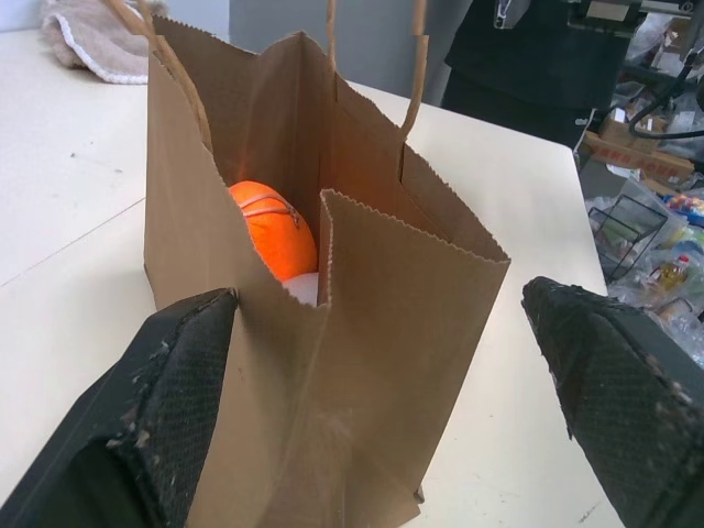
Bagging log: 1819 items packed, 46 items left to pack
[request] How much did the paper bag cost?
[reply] I can't tell the bag's price from the photo.
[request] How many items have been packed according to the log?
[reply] 1819 items
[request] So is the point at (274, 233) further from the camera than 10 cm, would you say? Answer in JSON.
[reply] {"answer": true}
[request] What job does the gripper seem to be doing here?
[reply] It seems to be putting items into a paper bag or taking them out.
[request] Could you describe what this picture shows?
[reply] An open brown paper bag with handles stands on a white table between two dark gripper fingers, with a bright orange object and something white inside it, and a cluttered area off to the right.
